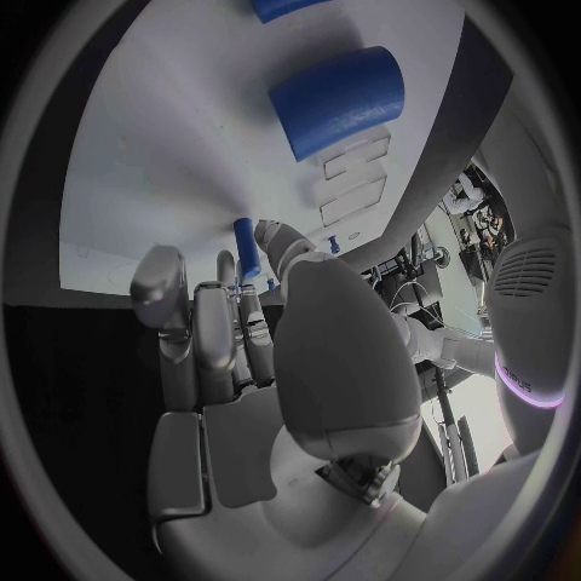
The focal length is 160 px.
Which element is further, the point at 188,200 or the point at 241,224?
the point at 241,224

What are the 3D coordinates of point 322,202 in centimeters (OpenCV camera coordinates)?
(3.0, -6.0, 12.9)

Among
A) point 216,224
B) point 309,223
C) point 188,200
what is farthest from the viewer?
point 309,223

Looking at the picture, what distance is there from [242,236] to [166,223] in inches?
2.28

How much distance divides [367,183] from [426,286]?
169.3cm

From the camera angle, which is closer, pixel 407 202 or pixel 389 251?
pixel 407 202

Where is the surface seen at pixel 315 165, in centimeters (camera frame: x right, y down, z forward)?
(2.2, -7.9, 11.3)

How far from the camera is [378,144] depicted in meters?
0.090

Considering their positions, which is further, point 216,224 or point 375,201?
point 375,201

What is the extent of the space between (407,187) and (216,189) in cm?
25.4

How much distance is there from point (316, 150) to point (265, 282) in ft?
0.902

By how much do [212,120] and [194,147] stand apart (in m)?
0.015

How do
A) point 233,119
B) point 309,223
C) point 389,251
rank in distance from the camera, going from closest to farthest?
1. point 233,119
2. point 309,223
3. point 389,251

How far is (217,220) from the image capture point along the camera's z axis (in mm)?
116

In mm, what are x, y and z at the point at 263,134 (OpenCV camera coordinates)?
(-14, -74, 80)

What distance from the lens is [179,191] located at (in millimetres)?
78

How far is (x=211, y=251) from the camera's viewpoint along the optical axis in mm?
151

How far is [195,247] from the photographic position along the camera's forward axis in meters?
0.134

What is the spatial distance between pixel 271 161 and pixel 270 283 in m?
0.203

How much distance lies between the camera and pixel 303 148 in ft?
0.205

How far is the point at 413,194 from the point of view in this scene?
0.206 metres

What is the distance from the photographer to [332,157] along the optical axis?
0.095 m

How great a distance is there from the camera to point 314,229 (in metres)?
0.207
